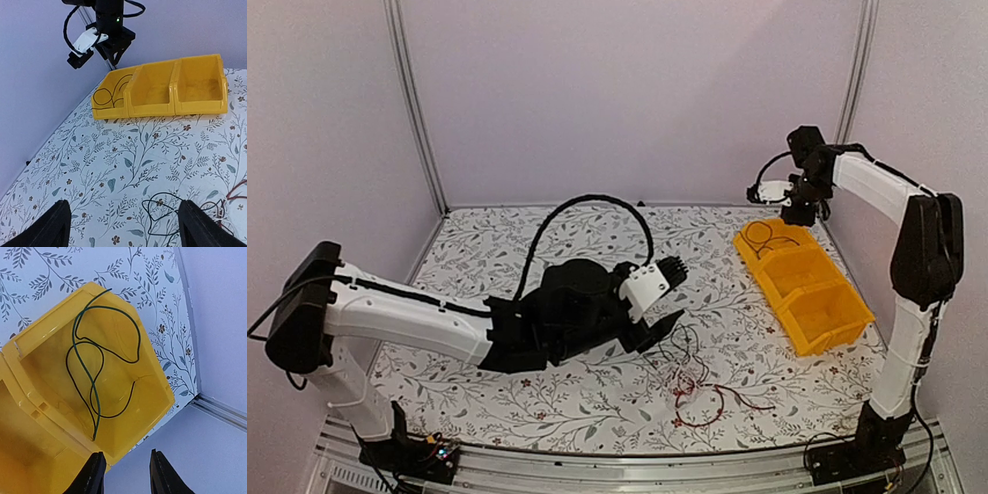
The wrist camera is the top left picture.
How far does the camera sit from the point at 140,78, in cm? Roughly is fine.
About 49 cm from the camera.
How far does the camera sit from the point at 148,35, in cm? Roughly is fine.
About 61 cm from the camera.
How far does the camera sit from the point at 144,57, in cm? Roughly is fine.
About 70 cm from the camera.
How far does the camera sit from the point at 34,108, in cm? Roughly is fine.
About 57 cm from the camera.
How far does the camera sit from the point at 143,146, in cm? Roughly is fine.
About 40 cm from the camera.
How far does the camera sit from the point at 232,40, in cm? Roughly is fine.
About 44 cm from the camera.
